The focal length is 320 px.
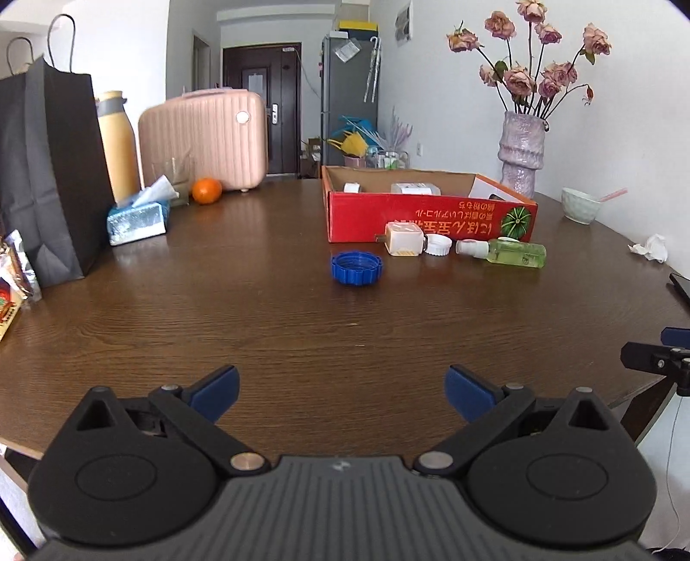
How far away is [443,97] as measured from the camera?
1.555 m

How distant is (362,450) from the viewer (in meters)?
0.168

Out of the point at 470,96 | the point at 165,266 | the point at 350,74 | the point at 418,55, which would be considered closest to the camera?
the point at 165,266

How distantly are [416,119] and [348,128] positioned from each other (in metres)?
0.969

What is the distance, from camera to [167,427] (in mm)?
73

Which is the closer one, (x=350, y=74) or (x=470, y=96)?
(x=470, y=96)

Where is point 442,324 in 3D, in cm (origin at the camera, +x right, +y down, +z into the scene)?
(8.7, 3.2, 27.3)

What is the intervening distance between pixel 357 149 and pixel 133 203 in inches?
97.65

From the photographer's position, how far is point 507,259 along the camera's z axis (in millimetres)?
378

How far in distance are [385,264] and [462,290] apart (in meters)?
0.095

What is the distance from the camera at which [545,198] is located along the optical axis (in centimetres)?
81.5

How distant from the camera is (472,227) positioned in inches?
16.78

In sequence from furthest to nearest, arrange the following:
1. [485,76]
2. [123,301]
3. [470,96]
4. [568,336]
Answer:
[470,96] → [485,76] → [123,301] → [568,336]

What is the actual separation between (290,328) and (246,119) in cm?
53.6

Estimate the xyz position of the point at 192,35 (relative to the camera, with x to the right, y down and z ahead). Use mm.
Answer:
(-1611, -2705, 2354)

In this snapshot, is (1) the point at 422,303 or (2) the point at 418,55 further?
(2) the point at 418,55

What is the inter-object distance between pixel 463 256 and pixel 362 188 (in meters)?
0.278

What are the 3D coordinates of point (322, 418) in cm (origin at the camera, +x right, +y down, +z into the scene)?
(-1.2, 8.0, 18.8)

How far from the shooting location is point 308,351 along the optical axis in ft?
0.795

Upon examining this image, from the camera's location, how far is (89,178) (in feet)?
1.228

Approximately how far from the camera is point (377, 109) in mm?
2853

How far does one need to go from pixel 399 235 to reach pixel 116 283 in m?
0.355

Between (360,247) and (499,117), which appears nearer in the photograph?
(360,247)
